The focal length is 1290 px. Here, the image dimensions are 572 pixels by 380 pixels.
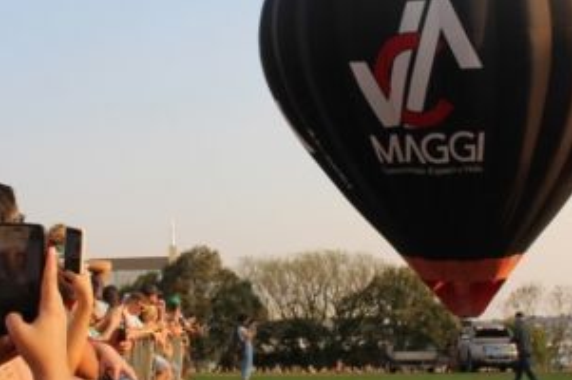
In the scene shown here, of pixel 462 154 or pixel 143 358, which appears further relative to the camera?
pixel 462 154

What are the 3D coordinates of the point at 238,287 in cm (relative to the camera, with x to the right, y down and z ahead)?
(-213, 439, 5785)

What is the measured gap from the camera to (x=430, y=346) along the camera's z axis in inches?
2244

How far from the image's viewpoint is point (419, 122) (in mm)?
16055

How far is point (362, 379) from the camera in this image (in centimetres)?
2871

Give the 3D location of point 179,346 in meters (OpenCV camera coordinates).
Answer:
(-1.55, 2.29, 18.82)

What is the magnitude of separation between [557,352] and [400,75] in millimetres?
46050

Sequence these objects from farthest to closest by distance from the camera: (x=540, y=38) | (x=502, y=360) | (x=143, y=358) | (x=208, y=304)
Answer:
(x=208, y=304), (x=502, y=360), (x=540, y=38), (x=143, y=358)

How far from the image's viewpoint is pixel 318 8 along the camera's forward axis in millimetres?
16238

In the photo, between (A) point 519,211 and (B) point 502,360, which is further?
(B) point 502,360

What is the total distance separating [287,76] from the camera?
16793 mm

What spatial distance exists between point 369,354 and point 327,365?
2364mm

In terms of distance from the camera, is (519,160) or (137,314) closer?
(137,314)

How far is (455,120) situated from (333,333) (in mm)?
42760

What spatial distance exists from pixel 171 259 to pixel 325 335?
25.2 feet

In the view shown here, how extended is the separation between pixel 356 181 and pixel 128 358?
5912 millimetres

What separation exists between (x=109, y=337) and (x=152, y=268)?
181ft

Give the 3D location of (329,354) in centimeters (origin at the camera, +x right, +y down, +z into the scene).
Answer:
(192, 722, 5652)

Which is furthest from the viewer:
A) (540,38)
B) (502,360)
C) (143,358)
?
(502,360)

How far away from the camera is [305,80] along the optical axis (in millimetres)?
16523

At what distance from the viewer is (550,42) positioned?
15774 mm

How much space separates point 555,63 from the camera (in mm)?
15800

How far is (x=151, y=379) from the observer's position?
13929 millimetres
